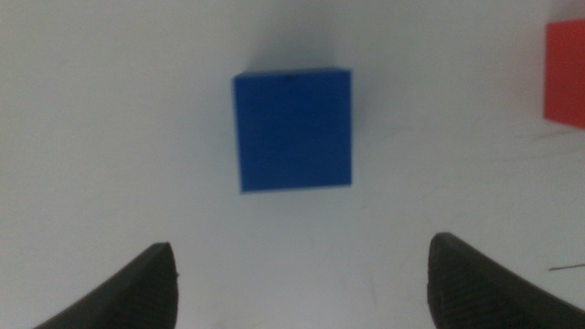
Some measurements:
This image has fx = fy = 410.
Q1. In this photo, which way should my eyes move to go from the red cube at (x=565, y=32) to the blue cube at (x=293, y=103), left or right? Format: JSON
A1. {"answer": "left"}

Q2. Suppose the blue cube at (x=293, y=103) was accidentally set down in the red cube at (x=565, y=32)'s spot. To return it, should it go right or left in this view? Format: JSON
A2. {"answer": "left"}

